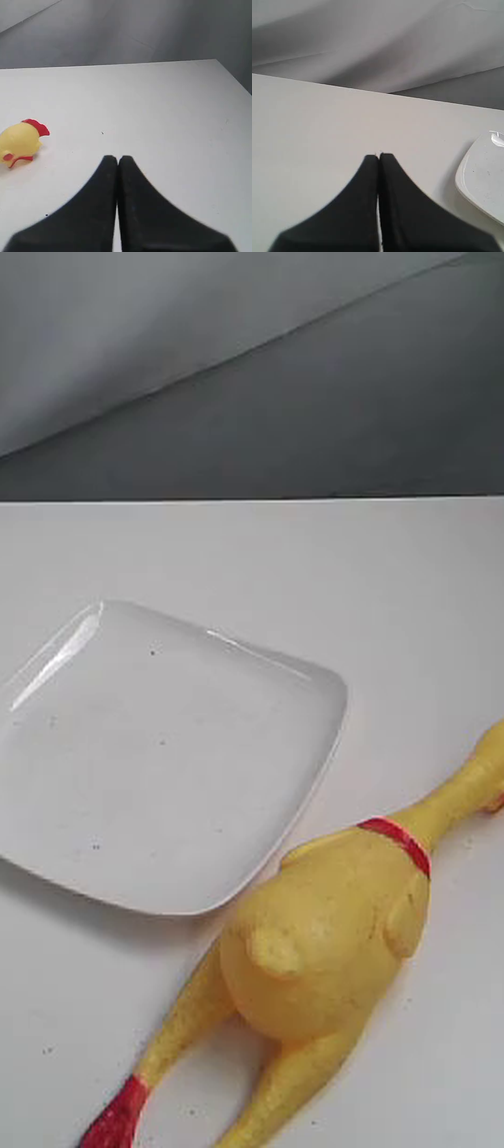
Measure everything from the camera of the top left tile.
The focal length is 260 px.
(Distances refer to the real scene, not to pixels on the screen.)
- What's the straight distance from the spot at pixel (81, 173) over to the spot at pixel (193, 199)? Answer in a sentence.
- The distance separating the spot at pixel (81, 173) and the spot at pixel (193, 199) is roughly 15 cm.
- Quick one: depth of the spot at pixel (91, 10)? Answer in a sentence.
- Relative to the camera, the spot at pixel (91, 10) sits at a depth of 74 cm.
- The spot at pixel (250, 226) and the spot at pixel (166, 139): which is further from the camera? Answer in a sentence.
- Of the pair the spot at pixel (250, 226) and the spot at pixel (166, 139), the one farther out is the spot at pixel (166, 139).
- Which one is more in the foreground, the spot at pixel (81, 173) or the spot at pixel (226, 100)? Answer in a sentence.
- Comparing how far the spot at pixel (81, 173) and the spot at pixel (226, 100) are from the camera, the nearer is the spot at pixel (81, 173).
- Tell me which of the spot at pixel (193, 199) and the spot at pixel (179, 81) sits nearer to the lens. Answer in a sentence.
- Of the spot at pixel (193, 199) and the spot at pixel (179, 81), nearest the camera position is the spot at pixel (193, 199).
- What distance separates the spot at pixel (179, 81) from the spot at pixel (226, 100)? Answer in a sentence.
- The distance of the spot at pixel (179, 81) from the spot at pixel (226, 100) is about 11 cm.
